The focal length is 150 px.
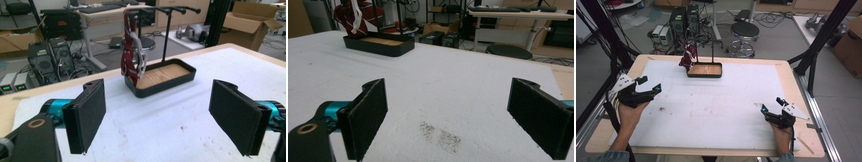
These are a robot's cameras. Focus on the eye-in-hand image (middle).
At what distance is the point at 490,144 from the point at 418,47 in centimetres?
34.4

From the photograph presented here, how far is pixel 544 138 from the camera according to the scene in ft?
0.241

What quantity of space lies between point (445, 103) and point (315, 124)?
7.03 inches

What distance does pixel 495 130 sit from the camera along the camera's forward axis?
0.585 ft

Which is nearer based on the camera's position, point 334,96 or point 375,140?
point 375,140

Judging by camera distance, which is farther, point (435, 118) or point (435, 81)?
point (435, 81)

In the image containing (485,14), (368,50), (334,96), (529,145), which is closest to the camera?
(529,145)

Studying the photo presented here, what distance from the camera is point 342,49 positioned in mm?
434

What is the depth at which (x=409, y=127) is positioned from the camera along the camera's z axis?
0.184m

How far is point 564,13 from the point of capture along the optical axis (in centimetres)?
126.8

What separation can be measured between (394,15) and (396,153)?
2.977 metres

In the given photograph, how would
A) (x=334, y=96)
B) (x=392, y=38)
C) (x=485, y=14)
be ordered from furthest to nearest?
(x=485, y=14), (x=392, y=38), (x=334, y=96)

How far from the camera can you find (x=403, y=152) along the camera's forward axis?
0.507ft

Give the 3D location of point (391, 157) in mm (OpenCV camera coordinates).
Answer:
(-40, 76, 150)

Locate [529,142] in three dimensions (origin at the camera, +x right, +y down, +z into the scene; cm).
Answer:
(10.8, 6.8, 16.4)

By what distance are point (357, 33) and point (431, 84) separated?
0.348 metres

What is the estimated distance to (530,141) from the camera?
6.52 inches

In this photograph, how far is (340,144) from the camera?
16.4 cm

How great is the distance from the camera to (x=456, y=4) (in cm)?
278.3

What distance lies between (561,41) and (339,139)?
2.732 metres

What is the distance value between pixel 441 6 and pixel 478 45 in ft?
3.293

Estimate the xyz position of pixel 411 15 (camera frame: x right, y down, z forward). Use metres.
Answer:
(-0.402, -1.379, 3.175)

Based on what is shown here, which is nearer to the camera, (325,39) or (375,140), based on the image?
(375,140)
